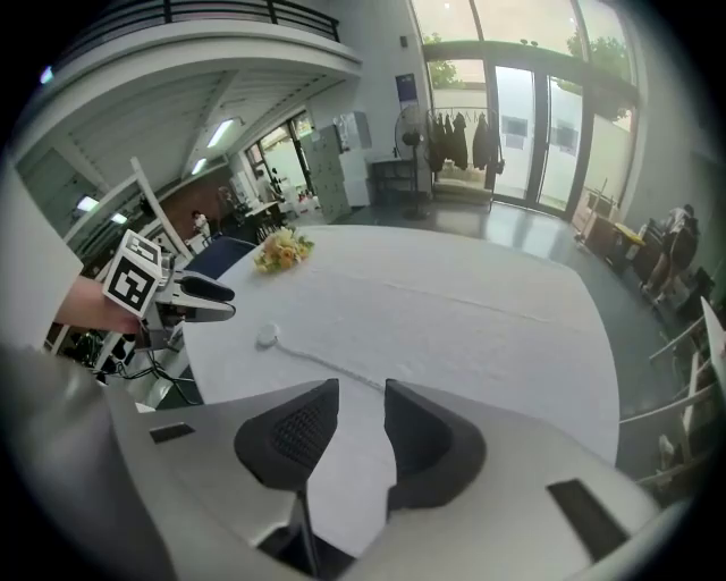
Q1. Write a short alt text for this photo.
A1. A gripper's black fingers reach over a white-covered table in a bright indoor space.

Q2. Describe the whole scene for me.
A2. A fisheye view looks past two dark gripper fingers onto a large table with a white covering, which holds a bunch of flowers and a small round white object with a strip coming out of it. Another gripper with black-and-white square markers is on the left. Behind the table are tall glass doors, hanging dark clothes, a standing fan, and a few people around the room.

Q3. In this picture, how far from the camera is the point at <439, 218> (centimeters)?
A3. around 226 centimeters

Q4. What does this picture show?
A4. It shows a wide-angle view from a gripper over a white table with flowers on it, in a large room with glass doors.

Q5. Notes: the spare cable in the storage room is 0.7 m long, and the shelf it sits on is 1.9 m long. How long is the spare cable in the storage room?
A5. 0.7 m

